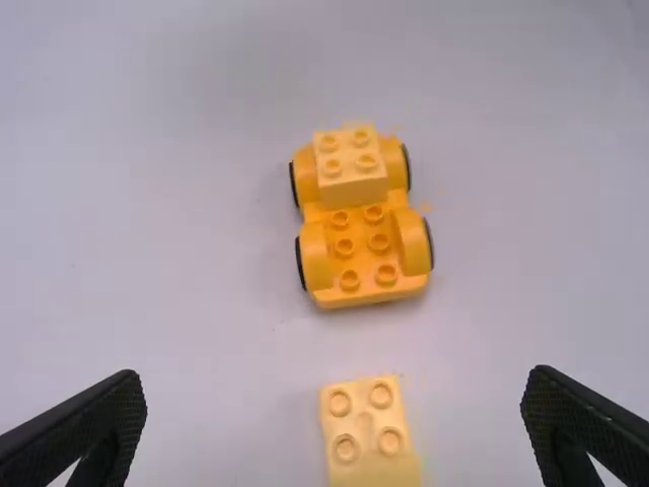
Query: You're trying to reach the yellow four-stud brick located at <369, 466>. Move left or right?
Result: Right
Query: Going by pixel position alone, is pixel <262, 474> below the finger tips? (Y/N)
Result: Y
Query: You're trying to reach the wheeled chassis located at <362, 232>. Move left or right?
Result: Right
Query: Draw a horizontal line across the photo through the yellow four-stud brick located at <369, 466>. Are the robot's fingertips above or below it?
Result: Above
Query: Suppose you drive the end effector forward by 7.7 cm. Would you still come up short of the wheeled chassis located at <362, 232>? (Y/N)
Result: Y
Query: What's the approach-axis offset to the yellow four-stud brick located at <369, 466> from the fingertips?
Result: Approx. 2.0 cm
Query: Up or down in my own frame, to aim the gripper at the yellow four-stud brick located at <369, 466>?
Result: Down
